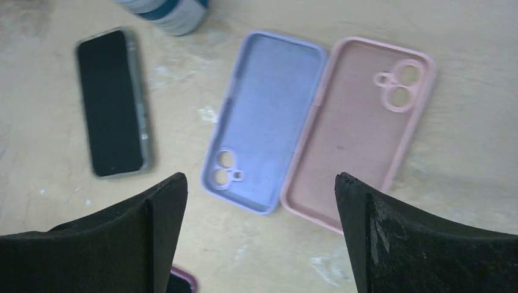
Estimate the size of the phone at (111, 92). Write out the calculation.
Physical span ~ 14.9 cm
Edge pixels: (103, 32), (123, 175)
Span in pixels = sqrt((123 - 103)**2 + (175 - 32)**2) = 144 px
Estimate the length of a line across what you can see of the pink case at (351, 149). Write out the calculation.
Physical span ~ 15.7 cm
Edge pixels: (324, 226), (390, 45)
Span in pixels = sqrt((390 - 324)**2 + (226 - 45)**2) = 193 px
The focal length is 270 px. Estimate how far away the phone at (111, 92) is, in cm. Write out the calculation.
Depth = focal length * physical span / span in pixels = 270 * 14.9 / 144 = 27.9 cm
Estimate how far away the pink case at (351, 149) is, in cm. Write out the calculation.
Depth = focal length * physical span / span in pixels = 270 * 15.7 / 193 = 22.0 cm
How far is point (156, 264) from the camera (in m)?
0.107
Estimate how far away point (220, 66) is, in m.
0.249
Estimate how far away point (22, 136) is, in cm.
32.3
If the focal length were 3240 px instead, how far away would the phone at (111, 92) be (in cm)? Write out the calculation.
Depth = focal length * physical span / span in pixels = 3240 * 14.9 / 144 = 335.2 cm
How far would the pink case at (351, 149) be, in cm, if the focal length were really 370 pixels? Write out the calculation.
Depth = focal length * physical span / span in pixels = 370 * 15.7 / 193 = 30.1 cm
